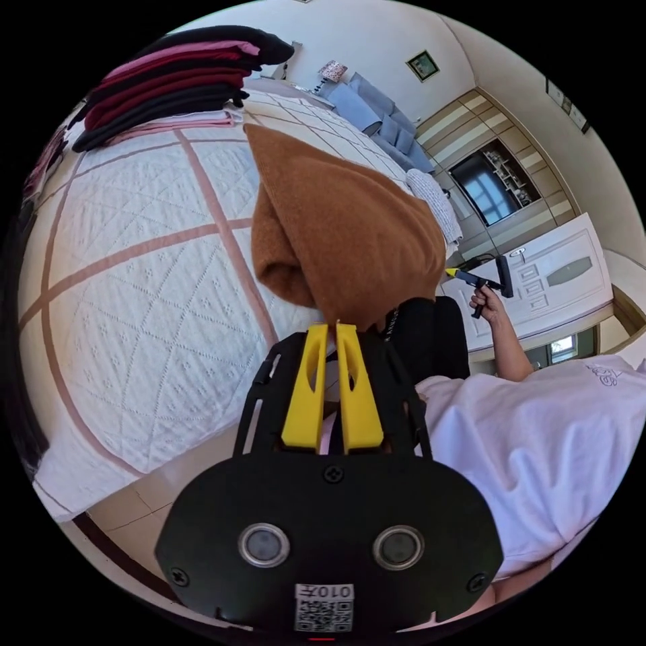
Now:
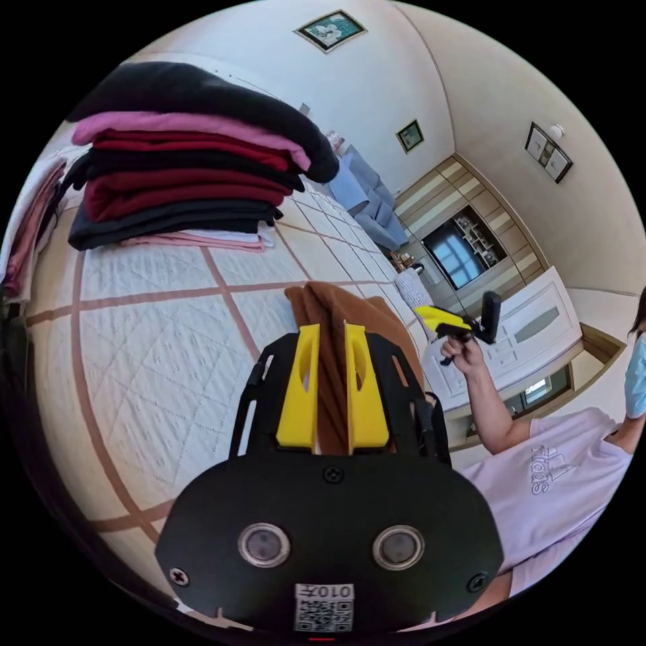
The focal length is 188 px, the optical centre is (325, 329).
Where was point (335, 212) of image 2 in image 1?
[335, 120]
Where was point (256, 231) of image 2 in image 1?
[222, 108]
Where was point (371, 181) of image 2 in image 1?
[386, 107]
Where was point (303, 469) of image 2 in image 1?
on the gripper
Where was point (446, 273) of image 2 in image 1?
[476, 207]
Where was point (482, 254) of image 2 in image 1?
[515, 192]
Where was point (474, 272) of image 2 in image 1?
[506, 211]
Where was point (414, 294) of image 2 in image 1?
[427, 190]
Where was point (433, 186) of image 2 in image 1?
[457, 116]
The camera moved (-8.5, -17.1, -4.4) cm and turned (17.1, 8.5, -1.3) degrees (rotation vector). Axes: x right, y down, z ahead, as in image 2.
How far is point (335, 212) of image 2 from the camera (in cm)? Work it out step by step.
Same point in image 1: (335, 120)
Lens distortion: too large to triangulate
Estimated depth: about 84.8 cm
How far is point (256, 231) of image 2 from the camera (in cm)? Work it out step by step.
Same point in image 1: (222, 108)
Lens distortion: too large to triangulate
Estimated depth: about 26.8 cm
